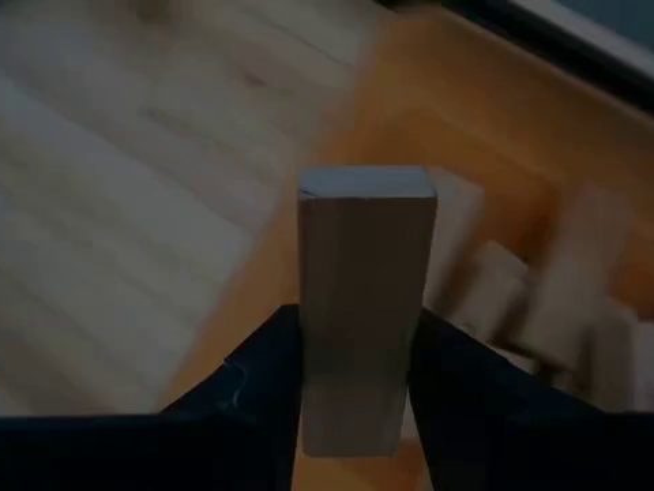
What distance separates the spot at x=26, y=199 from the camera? Roughly 23.4 cm.
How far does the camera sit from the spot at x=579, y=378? Roughly 17.3 cm.
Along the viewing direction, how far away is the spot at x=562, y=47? Roughly 19.8 cm.
